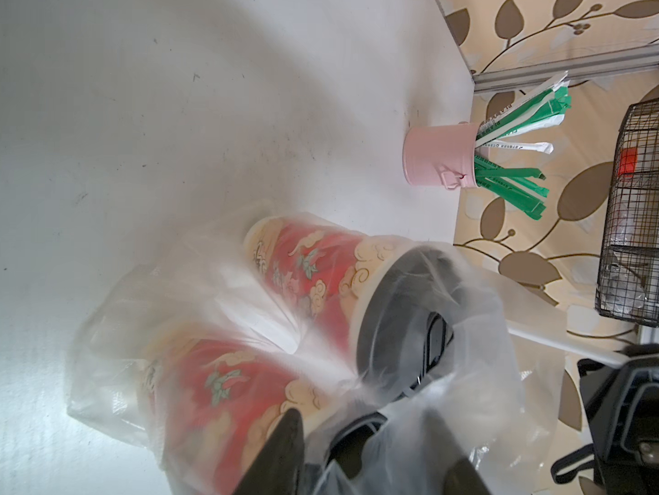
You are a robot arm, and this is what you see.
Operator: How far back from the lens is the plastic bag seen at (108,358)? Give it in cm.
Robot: 21.3 centimeters.
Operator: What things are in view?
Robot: Red patterned cups, clear plastic bag, pink bucket, green and white packets, wire basket, leaf-patterned wallpaper
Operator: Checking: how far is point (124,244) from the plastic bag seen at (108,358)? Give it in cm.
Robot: 6.9 centimeters.
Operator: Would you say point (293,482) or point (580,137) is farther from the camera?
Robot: Point (580,137).
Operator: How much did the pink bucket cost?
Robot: Can't tell from the photo
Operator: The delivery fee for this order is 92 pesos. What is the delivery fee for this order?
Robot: The delivery fee is 92 pesos.
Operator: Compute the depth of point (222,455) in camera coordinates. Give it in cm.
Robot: 13.1 centimeters.
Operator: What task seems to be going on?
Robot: Bagging or unbagging cups
